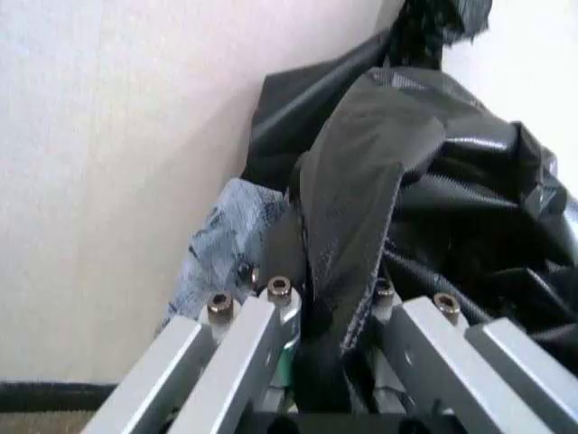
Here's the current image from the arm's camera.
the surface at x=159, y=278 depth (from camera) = 0.370 m
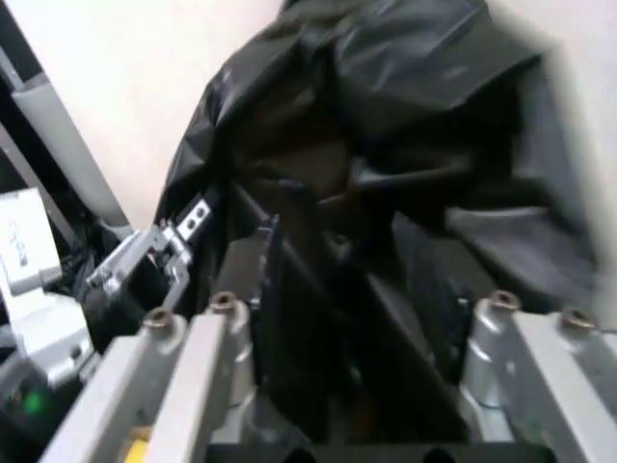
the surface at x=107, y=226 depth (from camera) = 1.180 m
